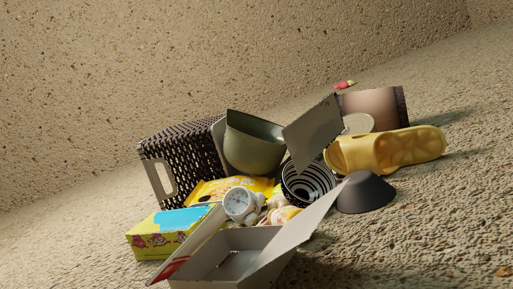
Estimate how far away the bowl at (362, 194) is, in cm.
74.2
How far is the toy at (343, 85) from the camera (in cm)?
239.0
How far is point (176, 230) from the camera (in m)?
0.83
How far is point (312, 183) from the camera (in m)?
0.77
